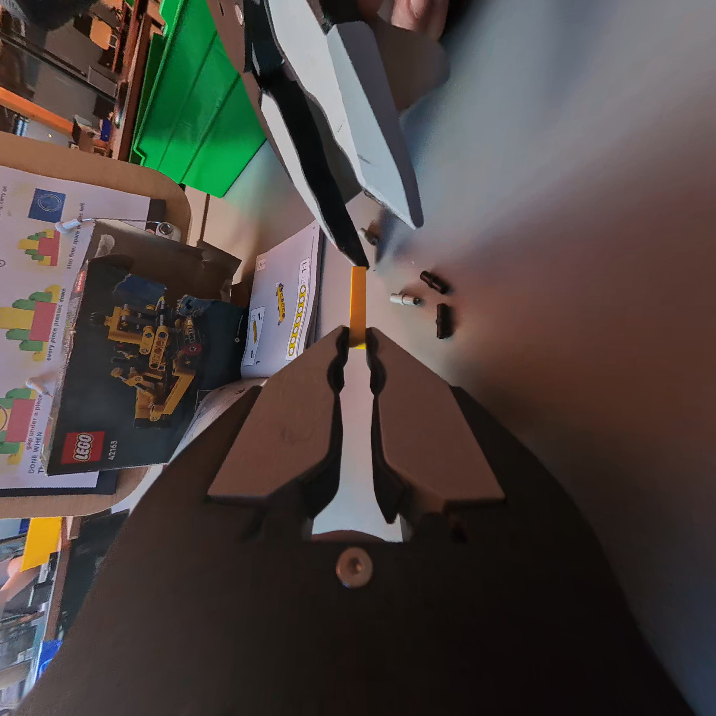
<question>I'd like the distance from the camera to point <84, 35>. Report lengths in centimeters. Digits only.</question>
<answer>409</answer>
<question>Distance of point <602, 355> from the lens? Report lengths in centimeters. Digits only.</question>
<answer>10</answer>
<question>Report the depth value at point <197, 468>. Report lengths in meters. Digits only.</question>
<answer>0.07</answer>
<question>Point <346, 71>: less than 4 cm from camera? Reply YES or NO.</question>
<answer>NO</answer>
